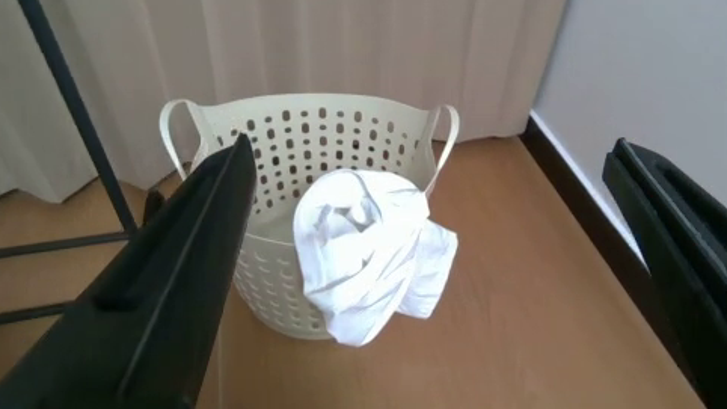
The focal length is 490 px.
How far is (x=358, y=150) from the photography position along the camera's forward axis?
102.1cm

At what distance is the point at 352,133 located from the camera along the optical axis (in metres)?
0.998

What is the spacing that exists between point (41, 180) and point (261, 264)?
2.223ft

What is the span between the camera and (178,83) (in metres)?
1.078

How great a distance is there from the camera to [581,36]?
43.74 inches

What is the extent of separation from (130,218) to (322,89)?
488 millimetres

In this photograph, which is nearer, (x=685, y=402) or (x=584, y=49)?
(x=685, y=402)

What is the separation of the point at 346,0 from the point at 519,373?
816 mm

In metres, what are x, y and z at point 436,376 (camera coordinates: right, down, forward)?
(0.132, 0.311, 0.886)

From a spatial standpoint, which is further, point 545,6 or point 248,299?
point 545,6

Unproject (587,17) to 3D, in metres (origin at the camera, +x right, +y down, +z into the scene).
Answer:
(0.523, -0.438, 1.078)

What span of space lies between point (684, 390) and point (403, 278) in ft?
1.973

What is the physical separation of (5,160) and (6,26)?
305 millimetres

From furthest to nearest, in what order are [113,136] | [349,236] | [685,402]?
[113,136] → [685,402] → [349,236]

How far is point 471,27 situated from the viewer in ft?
3.661

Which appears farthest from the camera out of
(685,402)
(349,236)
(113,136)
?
(113,136)

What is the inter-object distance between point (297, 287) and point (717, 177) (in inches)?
28.91

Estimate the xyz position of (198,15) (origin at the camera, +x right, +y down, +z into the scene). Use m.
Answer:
(-0.322, -0.368, 0.942)

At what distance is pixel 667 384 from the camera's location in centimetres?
87.1

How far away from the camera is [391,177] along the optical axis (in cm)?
75.3

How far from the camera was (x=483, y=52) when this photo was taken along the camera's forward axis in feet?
3.827

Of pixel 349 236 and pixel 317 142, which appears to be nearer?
pixel 349 236

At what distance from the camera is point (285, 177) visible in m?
1.051
